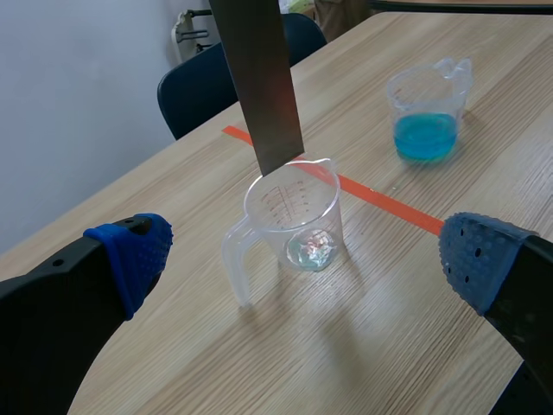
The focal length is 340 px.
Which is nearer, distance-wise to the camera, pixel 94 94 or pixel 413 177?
pixel 413 177

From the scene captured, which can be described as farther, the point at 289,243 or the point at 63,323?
the point at 289,243

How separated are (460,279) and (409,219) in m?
0.295

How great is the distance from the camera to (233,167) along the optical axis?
20.99 inches

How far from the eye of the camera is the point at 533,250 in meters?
0.070

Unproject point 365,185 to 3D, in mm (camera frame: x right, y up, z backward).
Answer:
(110, 37, -427)

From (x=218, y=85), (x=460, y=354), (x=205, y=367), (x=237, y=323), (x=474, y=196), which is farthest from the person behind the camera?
(x=218, y=85)

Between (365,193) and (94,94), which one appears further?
(94,94)

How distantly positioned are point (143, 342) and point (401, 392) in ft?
0.843

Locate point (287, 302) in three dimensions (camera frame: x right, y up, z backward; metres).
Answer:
(0.009, -0.089, -0.345)

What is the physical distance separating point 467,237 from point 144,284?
9.1cm

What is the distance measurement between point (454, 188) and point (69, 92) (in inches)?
70.11

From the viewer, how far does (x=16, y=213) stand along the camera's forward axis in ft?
4.874

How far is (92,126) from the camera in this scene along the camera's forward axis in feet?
5.593

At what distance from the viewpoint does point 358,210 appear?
0.403 meters

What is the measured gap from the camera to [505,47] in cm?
56.5

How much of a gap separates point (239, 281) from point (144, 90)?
1956 millimetres

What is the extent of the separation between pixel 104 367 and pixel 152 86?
78.51 inches

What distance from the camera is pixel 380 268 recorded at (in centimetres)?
34.2

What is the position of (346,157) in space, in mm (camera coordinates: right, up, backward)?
(94, 80, -476)

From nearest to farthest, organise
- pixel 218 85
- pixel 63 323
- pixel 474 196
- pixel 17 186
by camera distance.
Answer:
1. pixel 63 323
2. pixel 474 196
3. pixel 218 85
4. pixel 17 186

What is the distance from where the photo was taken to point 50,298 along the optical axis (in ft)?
0.224

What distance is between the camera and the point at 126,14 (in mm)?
1886
